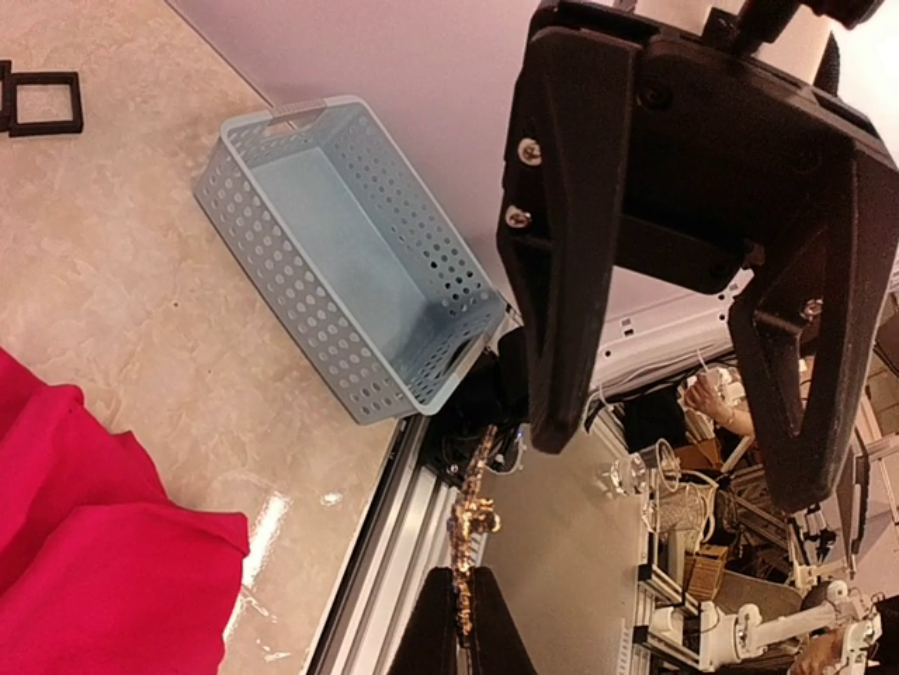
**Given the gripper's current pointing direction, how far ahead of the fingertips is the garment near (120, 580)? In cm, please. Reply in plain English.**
5.8 cm more.

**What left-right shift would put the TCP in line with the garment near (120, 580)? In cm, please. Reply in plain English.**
That's 16.8 cm to the left.

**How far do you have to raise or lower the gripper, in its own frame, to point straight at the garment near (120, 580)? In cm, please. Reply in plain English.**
Roughly 10.7 cm down.

